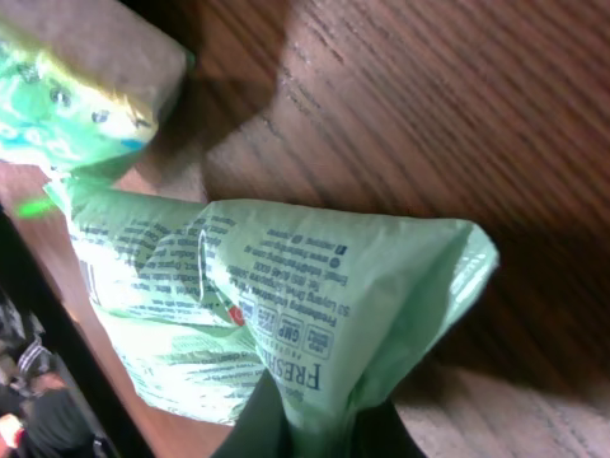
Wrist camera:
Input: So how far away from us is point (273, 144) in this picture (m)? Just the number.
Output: 0.100
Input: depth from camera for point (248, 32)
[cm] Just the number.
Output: 9.3
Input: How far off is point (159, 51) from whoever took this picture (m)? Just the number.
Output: 0.103
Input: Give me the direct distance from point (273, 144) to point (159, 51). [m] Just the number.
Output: 0.037
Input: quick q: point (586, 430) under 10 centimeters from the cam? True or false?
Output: True
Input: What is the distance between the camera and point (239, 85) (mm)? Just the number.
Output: 101
